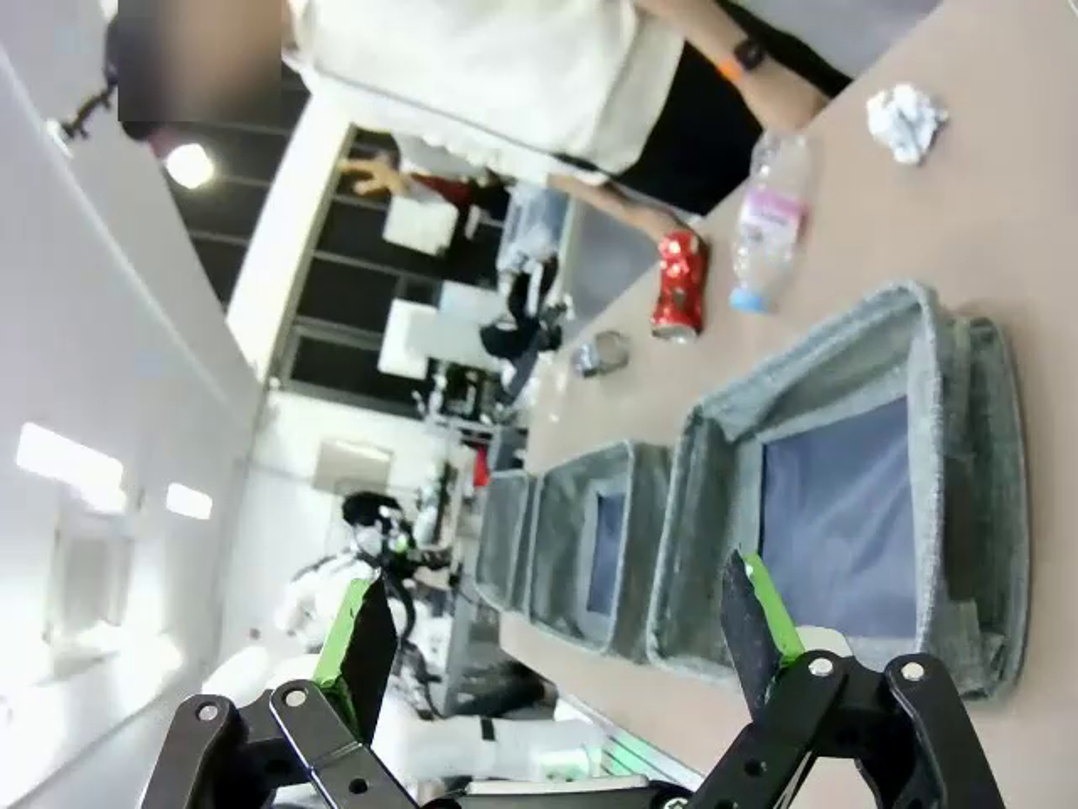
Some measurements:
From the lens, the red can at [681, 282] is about 26.3 inches away.
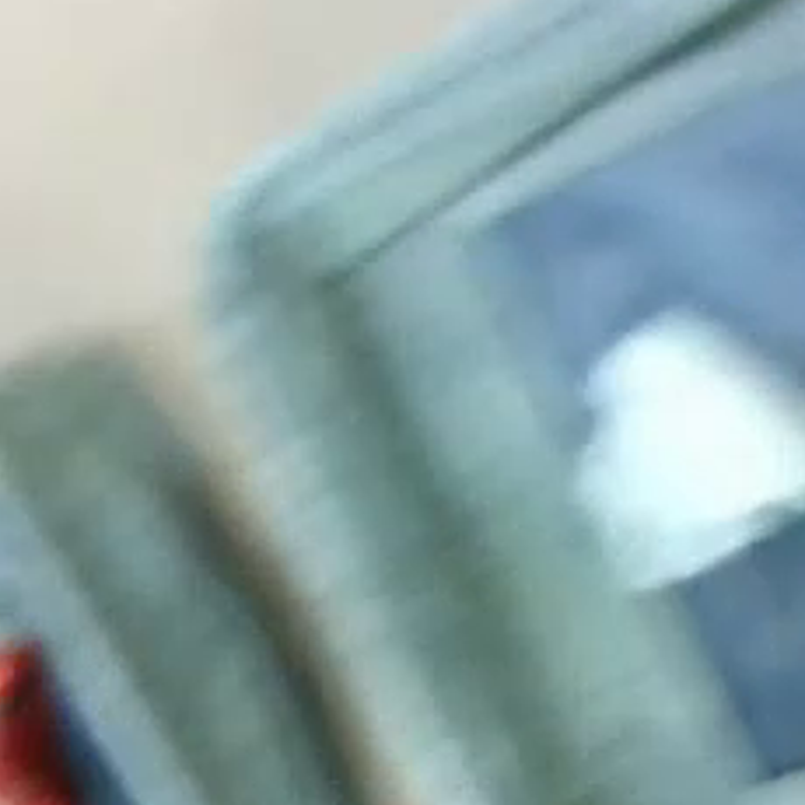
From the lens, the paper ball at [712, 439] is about 11.2 inches away.
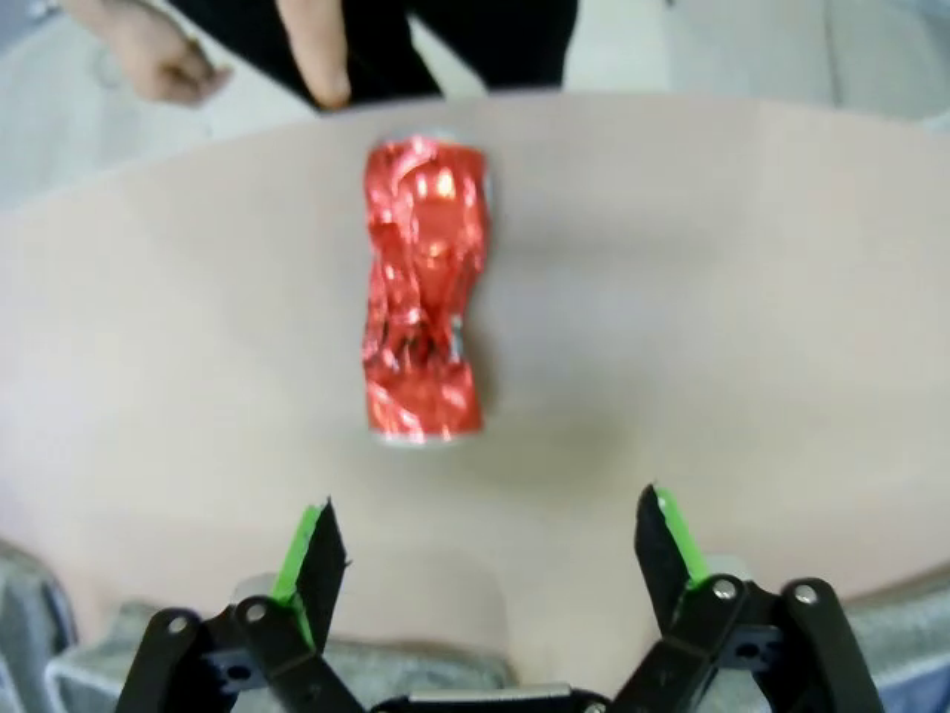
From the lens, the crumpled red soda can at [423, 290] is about 8.5 inches away.
